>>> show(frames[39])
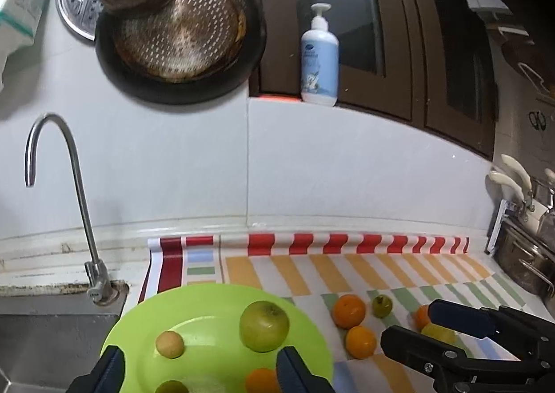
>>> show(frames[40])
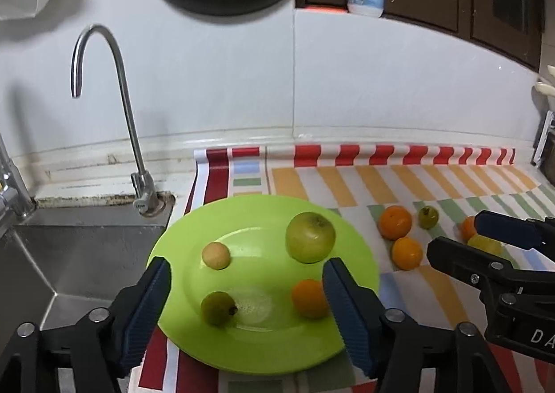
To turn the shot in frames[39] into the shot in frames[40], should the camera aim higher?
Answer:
no
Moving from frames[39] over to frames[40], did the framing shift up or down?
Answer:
down
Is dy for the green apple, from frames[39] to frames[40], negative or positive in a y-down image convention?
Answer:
negative
